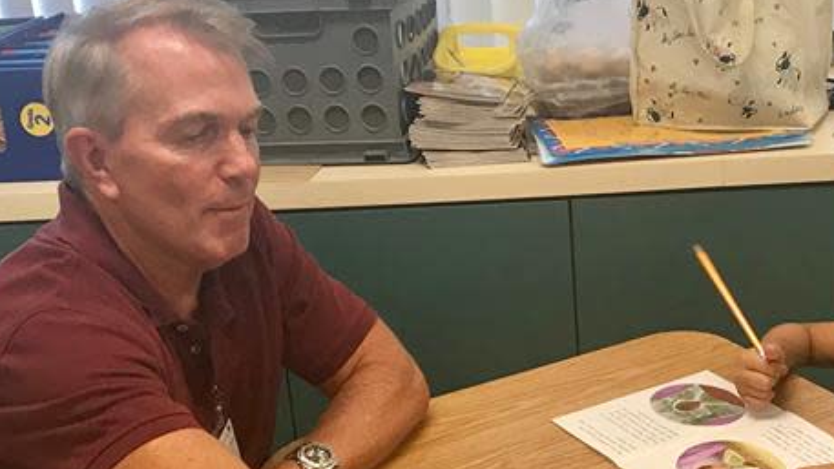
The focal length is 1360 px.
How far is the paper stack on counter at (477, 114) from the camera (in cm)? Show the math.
Opposite edges: (411, 119), (529, 118)
Real size ≈ 19.9 cm
Apparent size = √((529 - 411)² + (119 - 118)²) = 118 px
Depth = focal length · real size / apparent size = 1360 · 19.9 / 118 = 229.4 cm
